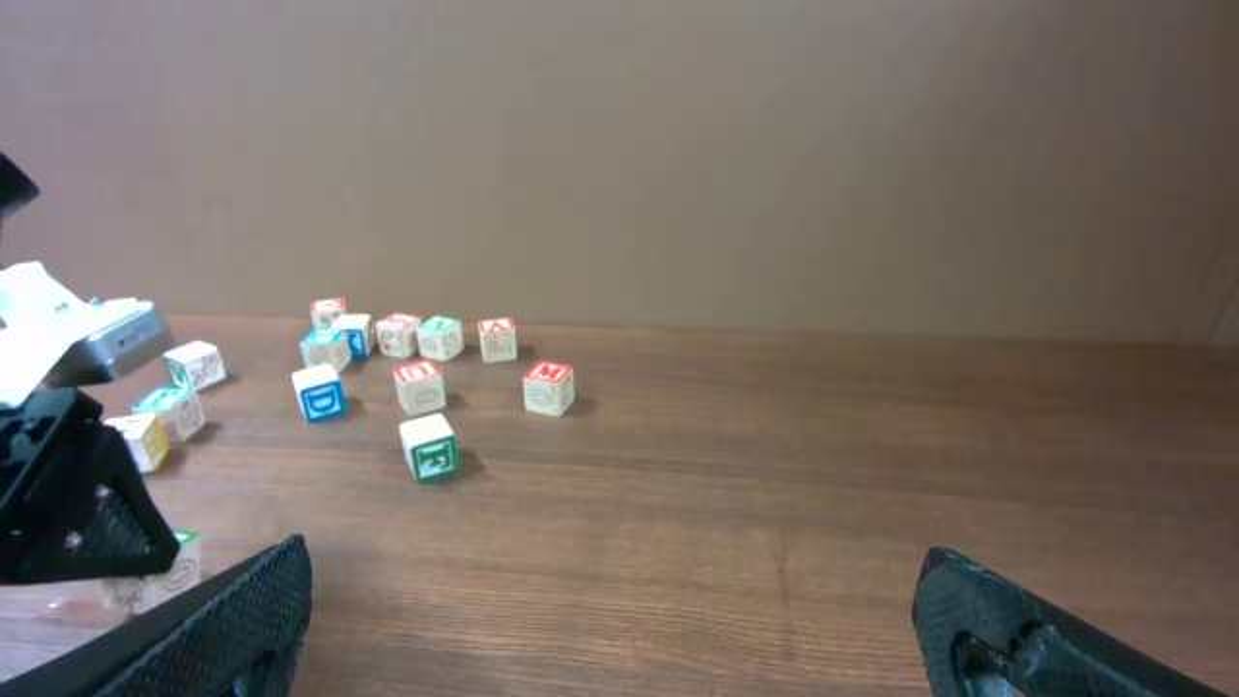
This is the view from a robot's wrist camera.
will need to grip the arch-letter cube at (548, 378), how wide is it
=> I'd put it at 0.039 metres.
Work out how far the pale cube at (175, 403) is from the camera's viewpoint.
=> That's 0.449 metres.
